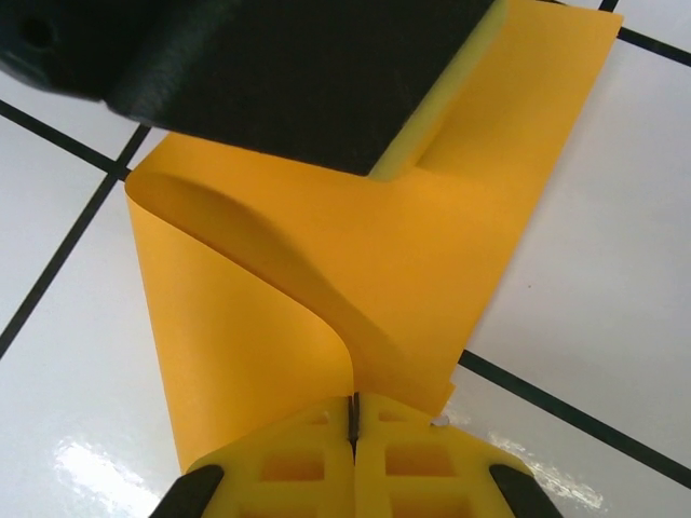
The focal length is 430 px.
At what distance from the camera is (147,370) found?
108 millimetres

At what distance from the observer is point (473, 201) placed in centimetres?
10.8

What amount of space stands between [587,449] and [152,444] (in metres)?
0.104

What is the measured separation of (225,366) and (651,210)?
0.113m

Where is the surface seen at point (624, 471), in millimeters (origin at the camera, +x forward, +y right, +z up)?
(97, 64, -48)

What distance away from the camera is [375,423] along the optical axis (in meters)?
0.076

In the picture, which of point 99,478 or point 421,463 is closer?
point 421,463

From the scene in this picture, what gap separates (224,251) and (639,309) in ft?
0.344

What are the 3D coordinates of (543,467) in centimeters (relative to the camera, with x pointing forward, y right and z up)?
(9.8, 4.6, -4.8)

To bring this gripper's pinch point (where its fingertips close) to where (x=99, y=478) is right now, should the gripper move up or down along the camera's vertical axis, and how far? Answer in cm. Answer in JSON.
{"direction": "down", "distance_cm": 1.9}

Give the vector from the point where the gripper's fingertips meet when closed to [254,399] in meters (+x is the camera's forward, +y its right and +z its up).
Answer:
(0.006, -0.023, 0.003)

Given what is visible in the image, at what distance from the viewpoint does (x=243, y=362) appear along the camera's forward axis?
101 mm

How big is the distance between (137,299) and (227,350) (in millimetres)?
31

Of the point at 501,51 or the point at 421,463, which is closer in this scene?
the point at 421,463

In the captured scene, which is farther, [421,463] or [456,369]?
[456,369]

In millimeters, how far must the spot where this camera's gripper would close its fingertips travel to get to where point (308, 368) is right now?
16

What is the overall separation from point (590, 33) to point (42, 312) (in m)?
0.166

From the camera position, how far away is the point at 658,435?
0.098 metres

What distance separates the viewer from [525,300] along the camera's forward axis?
106 millimetres

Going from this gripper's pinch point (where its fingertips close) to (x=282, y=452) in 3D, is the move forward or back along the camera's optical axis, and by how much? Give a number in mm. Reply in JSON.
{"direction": "back", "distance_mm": 24}

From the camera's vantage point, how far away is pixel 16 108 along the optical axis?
125 millimetres

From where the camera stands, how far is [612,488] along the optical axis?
9.7 cm

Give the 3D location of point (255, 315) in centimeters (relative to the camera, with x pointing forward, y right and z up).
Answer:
(10.3, -2.2, -1.3)

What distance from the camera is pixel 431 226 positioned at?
0.351 feet

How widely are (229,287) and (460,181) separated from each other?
6.4cm
